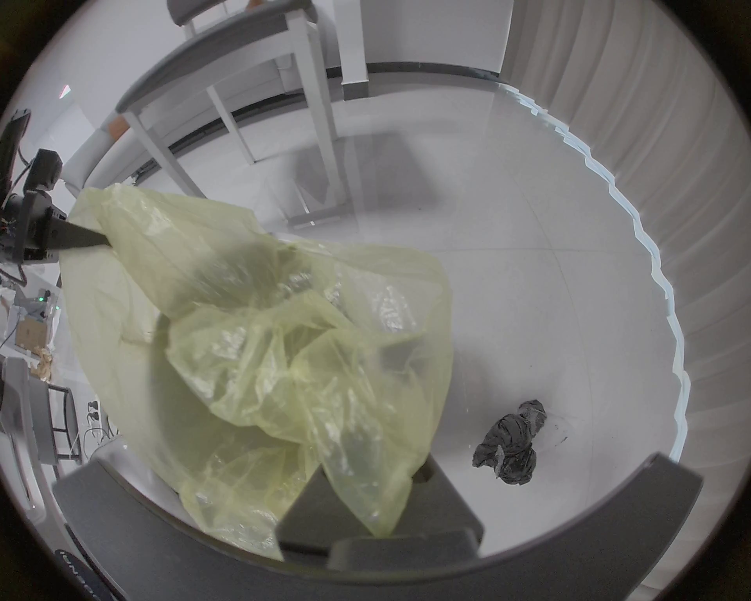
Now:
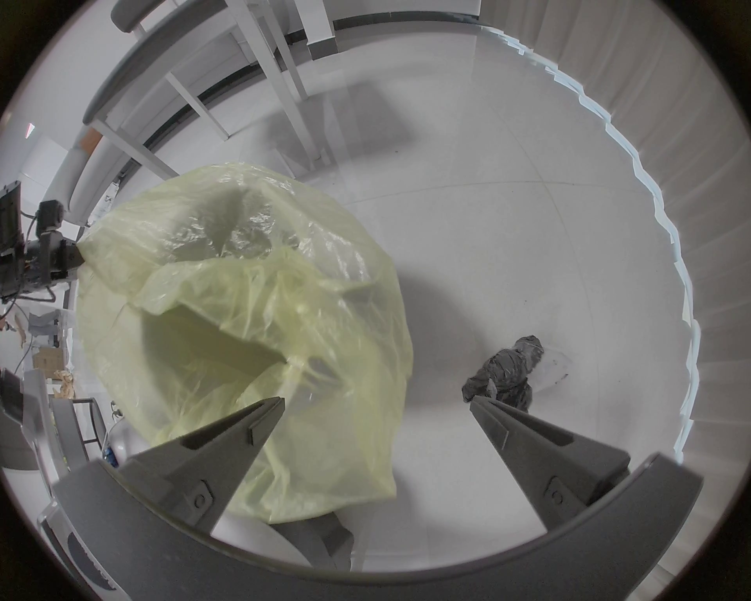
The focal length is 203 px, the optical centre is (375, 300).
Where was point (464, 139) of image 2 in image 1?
[482, 202]
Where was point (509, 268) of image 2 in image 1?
[518, 334]
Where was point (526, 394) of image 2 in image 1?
[531, 459]
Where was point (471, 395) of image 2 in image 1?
[481, 461]
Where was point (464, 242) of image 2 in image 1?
[478, 307]
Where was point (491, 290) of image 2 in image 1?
[500, 355]
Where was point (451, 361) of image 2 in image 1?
[457, 422]
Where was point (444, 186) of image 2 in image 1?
[462, 249]
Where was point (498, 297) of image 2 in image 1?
[506, 362]
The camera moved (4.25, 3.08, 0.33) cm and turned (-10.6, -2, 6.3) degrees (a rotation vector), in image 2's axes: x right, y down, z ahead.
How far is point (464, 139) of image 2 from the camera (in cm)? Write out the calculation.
Match in image 1: (482, 202)
Lens distortion: too large to triangulate
Depth ≈ 39.4 cm
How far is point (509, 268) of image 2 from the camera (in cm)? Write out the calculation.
Match in image 1: (518, 334)
Lens distortion: too large to triangulate
Depth ≈ 33.3 cm
